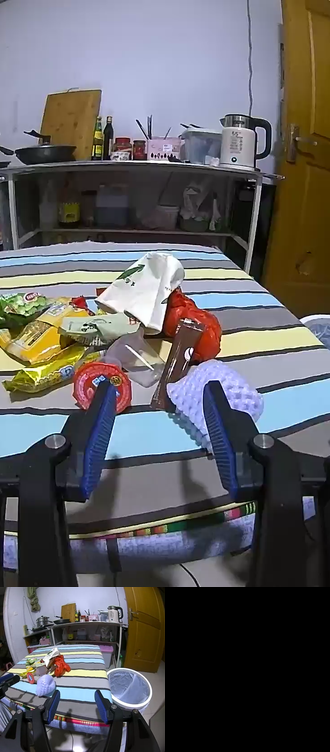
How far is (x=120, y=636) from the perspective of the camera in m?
0.872

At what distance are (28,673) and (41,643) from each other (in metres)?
1.205

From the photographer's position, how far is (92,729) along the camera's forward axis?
13.2 cm

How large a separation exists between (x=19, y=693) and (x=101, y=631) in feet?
4.057

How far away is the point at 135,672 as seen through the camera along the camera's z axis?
1.151 feet

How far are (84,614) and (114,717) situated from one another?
154.3 centimetres

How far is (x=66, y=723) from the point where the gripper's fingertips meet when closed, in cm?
8.5

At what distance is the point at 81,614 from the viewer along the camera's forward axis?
119.0cm

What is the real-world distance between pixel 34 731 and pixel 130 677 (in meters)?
0.459

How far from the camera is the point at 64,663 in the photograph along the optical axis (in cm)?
30.6

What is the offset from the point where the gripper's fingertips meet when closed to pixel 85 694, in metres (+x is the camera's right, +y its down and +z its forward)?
(0.016, 0.027, 0.083)

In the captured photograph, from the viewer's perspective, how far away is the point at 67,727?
0.141 meters

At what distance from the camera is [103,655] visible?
1.114 metres

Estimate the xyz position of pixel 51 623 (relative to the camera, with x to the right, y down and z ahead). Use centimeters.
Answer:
(-61.4, -93.4, 128.4)

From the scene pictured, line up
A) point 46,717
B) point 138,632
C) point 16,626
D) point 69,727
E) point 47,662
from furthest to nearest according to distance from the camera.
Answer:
1. point 16,626
2. point 138,632
3. point 47,662
4. point 69,727
5. point 46,717

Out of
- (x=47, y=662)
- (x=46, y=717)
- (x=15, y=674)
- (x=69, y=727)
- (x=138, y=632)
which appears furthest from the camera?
(x=138, y=632)

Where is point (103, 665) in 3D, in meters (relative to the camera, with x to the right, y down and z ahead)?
(0.095, -0.019, 0.342)

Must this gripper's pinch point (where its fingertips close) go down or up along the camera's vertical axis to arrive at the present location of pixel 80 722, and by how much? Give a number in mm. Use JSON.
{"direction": "down", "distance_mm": 71}

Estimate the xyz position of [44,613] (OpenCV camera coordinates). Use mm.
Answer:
(-817, -1303, 1280)

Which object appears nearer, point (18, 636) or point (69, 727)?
point (69, 727)

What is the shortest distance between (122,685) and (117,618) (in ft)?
2.717

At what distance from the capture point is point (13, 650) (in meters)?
1.023

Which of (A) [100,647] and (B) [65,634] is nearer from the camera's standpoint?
(A) [100,647]

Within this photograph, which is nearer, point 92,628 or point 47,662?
point 47,662

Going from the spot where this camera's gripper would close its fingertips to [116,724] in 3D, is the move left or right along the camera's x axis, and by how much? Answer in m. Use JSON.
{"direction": "right", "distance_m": 0.038}

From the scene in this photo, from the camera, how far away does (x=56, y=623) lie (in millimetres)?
1104

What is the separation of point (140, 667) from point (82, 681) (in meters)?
1.299
